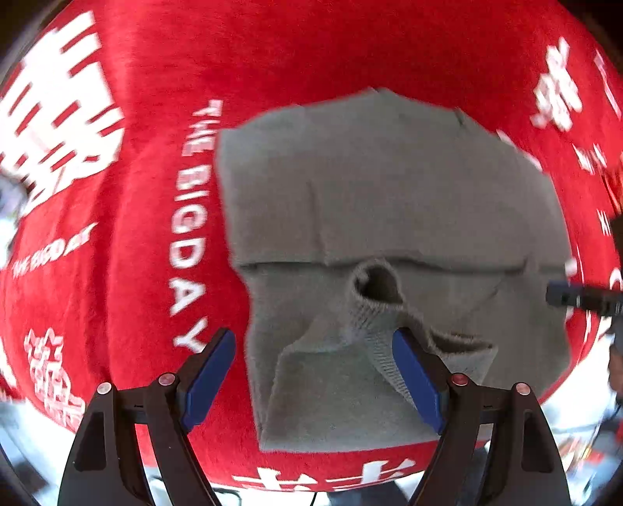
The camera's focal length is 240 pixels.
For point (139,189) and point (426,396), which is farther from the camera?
point (139,189)
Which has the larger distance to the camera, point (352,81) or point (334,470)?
point (352,81)
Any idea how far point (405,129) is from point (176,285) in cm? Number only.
28.8
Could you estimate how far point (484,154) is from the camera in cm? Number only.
22.5
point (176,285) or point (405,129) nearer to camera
point (176,285)
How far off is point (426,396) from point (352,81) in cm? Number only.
32.2
